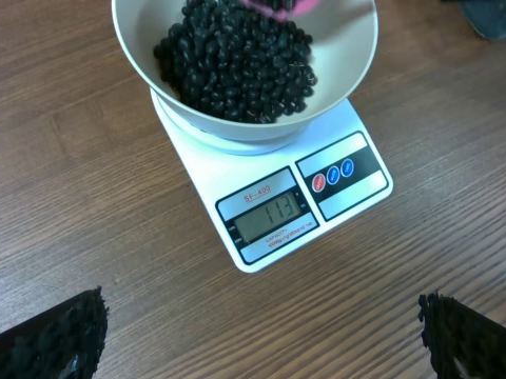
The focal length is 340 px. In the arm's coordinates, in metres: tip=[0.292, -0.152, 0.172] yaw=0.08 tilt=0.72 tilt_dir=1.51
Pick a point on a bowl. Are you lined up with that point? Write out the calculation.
Bowl: pixel (341, 22)
Where the gripper would land, going straight down: (244, 290)
Error right in the picture ≈ 0.065 m
Error up in the picture ≈ 0.199 m
Picture right, in the arm's axes = (cos(yaw), sin(yaw)) = (cos(0.08), sin(0.08)) = (0.997, 0.080)
Picture up, in the arm's axes = (-sin(yaw), cos(yaw)) = (-0.080, 0.997)
Move = error right * picture right + error up * picture up = 0.065 * (0.997, 0.080) + 0.199 * (-0.080, 0.997) = (0.049, 0.204) m
Goal = tip + move = (0.292, -0.152) + (0.049, 0.204) = (0.341, 0.052) m
Distance to move = sqrt(0.049^2 + 0.204^2) = 0.210 m
Lined up (within 0.02 m)? 0.210 >= 0.02, so no
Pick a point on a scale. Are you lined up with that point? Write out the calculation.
Scale: pixel (285, 185)
Where the gripper would land, going straight down: (244, 290)
Error right in the picture ≈ 0.030 m
Error up in the picture ≈ 0.082 m
Picture right, in the arm's axes = (cos(yaw), sin(yaw)) = (cos(0.08), sin(0.08)) = (0.997, 0.080)
Picture up, in the arm's axes = (-sin(yaw), cos(yaw)) = (-0.080, 0.997)
Move = error right * picture right + error up * picture up = 0.030 * (0.997, 0.080) + 0.082 * (-0.080, 0.997) = (0.023, 0.084) m
Goal = tip + move = (0.292, -0.152) + (0.023, 0.084) = (0.315, -0.068) m
Distance to move = sqrt(0.023^2 + 0.084^2) = 0.087 m
Lined up (within 0.02 m)? 0.087 >= 0.02, so no
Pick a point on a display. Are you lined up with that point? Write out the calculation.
Display: pixel (279, 210)
Where the gripper would land, going straight down: (244, 290)
Error right in the picture ≈ 0.026 m
Error up in the picture ≈ 0.062 m
Picture right, in the arm's axes = (cos(yaw), sin(yaw)) = (cos(0.08), sin(0.08)) = (0.997, 0.080)
Picture up, in the arm's axes = (-sin(yaw), cos(yaw)) = (-0.080, 0.997)
Move = error right * picture right + error up * picture up = 0.026 * (0.997, 0.080) + 0.062 * (-0.080, 0.997) = (0.021, 0.064) m
Goal = tip + move = (0.292, -0.152) + (0.021, 0.064) = (0.313, -0.088) m
Distance to move = sqrt(0.021^2 + 0.064^2) = 0.067 m
Lined up (within 0.02 m)? 0.067 >= 0.02, so no
